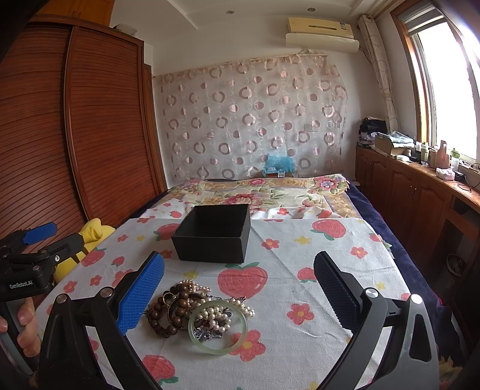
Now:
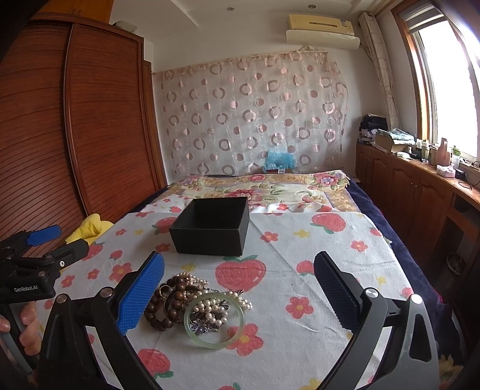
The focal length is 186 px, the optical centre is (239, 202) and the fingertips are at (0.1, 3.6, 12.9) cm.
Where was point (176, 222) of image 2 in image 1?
[178, 229]
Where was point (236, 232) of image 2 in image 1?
[238, 240]
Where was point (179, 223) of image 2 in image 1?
[181, 231]
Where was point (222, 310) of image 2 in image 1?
[225, 317]
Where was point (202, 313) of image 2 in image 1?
[206, 320]
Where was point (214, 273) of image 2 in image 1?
[216, 280]
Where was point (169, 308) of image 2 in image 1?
[172, 315]
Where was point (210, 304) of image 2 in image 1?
[213, 311]
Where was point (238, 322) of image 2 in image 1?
[240, 329]
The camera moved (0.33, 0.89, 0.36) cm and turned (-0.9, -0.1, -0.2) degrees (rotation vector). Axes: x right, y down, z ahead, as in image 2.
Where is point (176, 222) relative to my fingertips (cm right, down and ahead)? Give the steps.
In image 1: (178, 229)
Lens distortion: small
Without the rotation = (178, 229) rotated by (0.9, 0.1, 0.2) degrees = (178, 226)
Shift in y = 226 − 222 = 4 px, too small to triangulate
Depth by eye ≈ 33.2 cm
Right of the camera ≈ -11.7 cm
Down from the camera ≈ 3.8 cm
Offset = (right, down, depth) − fingertips = (-11.7, 3.8, 33.2) − (0.1, 3.6, 12.9) = (-11.8, 0.2, 20.3) cm
Between the fingers? no
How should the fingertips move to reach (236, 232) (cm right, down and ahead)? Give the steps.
In image 1: (238, 240)
Lens distortion: small
Without the rotation = (238, 240) rotated by (0.9, 0.1, 0.2) degrees = (238, 237)
Shift in y = 237 − 232 = 5 px, too small to triangulate
Depth by eye ≈ 28.7 cm
Right of the camera ≈ -0.5 cm
Down from the camera ≈ 4.8 cm
Offset = (right, down, depth) − fingertips = (-0.5, 4.8, 28.7) − (0.1, 3.6, 12.9) = (-0.6, 1.2, 15.8) cm
Between the fingers? no
